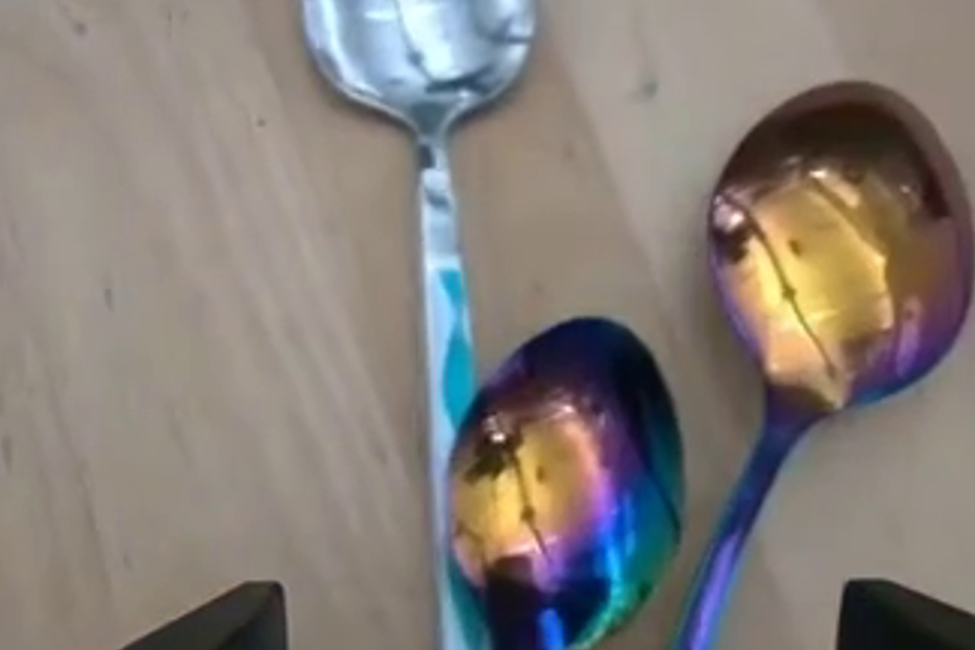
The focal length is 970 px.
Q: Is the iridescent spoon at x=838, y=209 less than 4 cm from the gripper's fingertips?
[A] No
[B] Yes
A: A
